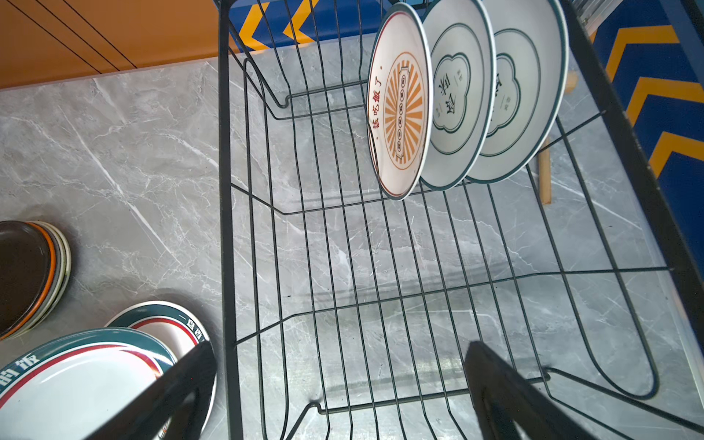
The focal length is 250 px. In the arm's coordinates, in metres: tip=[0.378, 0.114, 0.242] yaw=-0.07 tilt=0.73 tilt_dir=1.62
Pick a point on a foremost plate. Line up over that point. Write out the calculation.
Foremost plate: at (399, 92)
Where the gripper would land: (360, 303)
Error right in the picture ≈ 0.049 m
Error up in the picture ≈ 0.205 m
Picture right, in the arm's axes = (cos(yaw), sin(yaw)) = (cos(-0.07), sin(-0.07)) = (0.998, -0.070)
Picture up, in the arm's axes = (-sin(yaw), cos(yaw)) = (0.070, 0.998)
Move = error right · picture right + error up · picture up = 0.049 · (0.998, -0.070) + 0.205 · (0.070, 0.998) = (0.063, 0.201) m
Target = tip + move = (0.378, 0.114) + (0.063, 0.201) = (0.441, 0.315) m
Distance to move = √(0.063² + 0.201²) = 0.211 m
Lined up to begin with (within 0.02 m)? 0.211 ≥ 0.02, so no
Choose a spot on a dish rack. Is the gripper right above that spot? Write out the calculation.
Dish rack: at (365, 283)
Where the gripper would land: (360, 303)
Error right in the picture ≈ 0.006 m
Error up in the picture ≈ 0.024 m
Picture right, in the arm's axes = (cos(yaw), sin(yaw)) = (cos(-0.07), sin(-0.07)) = (0.998, -0.070)
Picture up, in the arm's axes = (-sin(yaw), cos(yaw)) = (0.070, 0.998)
Move = error right · picture right + error up · picture up = 0.006 · (0.998, -0.070) + 0.024 · (0.070, 0.998) = (0.008, 0.024) m
Target = tip + move = (0.378, 0.114) + (0.008, 0.024) = (0.386, 0.138) m
Distance to move = √(0.008² + 0.024²) = 0.025 m
Lined up (within 0.02 m)? 0.025 ≥ 0.02, so no
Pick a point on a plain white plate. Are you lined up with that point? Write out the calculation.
Plain white plate: at (529, 25)
Where the gripper would land: (360, 303)
Error right in the picture ≈ 0.152 m
Error up in the picture ≈ 0.220 m
Picture right, in the arm's axes = (cos(yaw), sin(yaw)) = (cos(-0.07), sin(-0.07)) = (0.998, -0.070)
Picture up, in the arm's axes = (-sin(yaw), cos(yaw)) = (0.070, 0.998)
Move = error right · picture right + error up · picture up = 0.152 · (0.998, -0.070) + 0.220 · (0.070, 0.998) = (0.167, 0.209) m
Target = tip + move = (0.378, 0.114) + (0.167, 0.209) = (0.545, 0.323) m
Distance to move = √(0.167² + 0.209²) = 0.268 m
Lined up (within 0.02 m)? 0.268 ≥ 0.02, so no
